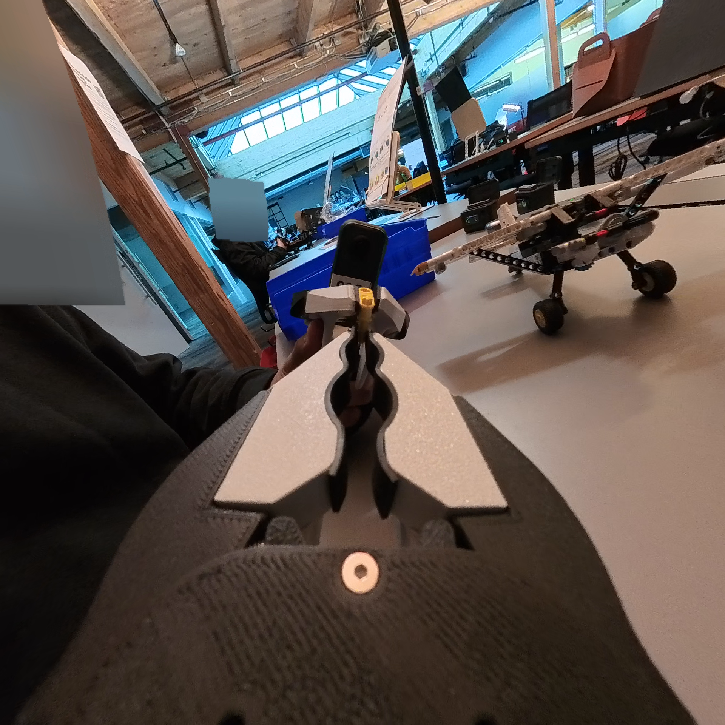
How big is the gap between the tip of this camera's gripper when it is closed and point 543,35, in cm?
771.4

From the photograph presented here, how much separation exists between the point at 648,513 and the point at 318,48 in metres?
7.056

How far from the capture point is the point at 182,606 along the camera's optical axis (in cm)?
4.6

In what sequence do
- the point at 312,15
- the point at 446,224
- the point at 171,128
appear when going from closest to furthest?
the point at 446,224
the point at 312,15
the point at 171,128

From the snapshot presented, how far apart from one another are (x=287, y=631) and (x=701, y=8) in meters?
0.561

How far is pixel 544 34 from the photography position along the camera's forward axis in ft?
16.096

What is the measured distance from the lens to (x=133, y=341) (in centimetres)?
391.3

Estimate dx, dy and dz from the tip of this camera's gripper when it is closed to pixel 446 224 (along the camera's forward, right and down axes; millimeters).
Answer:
(661, 225, -356)

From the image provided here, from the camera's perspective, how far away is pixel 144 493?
259 millimetres

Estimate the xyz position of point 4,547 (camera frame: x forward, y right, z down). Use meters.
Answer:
(0.172, -0.203, 0.105)

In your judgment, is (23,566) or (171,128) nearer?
(23,566)

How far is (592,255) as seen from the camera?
236 mm

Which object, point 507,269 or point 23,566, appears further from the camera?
point 507,269

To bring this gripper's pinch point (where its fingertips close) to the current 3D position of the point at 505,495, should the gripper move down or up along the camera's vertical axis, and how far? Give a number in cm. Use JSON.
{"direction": "down", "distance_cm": 4.3}

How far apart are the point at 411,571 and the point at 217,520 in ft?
0.127

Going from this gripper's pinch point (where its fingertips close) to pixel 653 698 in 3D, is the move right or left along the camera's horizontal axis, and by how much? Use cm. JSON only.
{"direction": "right", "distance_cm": 3.9}

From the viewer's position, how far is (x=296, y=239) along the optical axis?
7.968 feet

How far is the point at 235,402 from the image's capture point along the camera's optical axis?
1.055ft

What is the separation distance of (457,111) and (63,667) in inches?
126.06

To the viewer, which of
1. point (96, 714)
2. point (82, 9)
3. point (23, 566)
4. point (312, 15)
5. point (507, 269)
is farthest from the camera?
point (312, 15)

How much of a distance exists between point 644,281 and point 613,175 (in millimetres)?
1935

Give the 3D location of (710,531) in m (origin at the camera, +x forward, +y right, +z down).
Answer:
(0.130, 0.148, 0.072)

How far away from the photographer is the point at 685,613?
0.114 meters

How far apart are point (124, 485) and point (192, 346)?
4.926m

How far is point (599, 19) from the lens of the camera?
467.4 cm

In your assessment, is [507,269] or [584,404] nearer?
[584,404]

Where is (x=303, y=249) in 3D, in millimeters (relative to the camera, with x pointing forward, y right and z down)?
(2399, -466, -892)
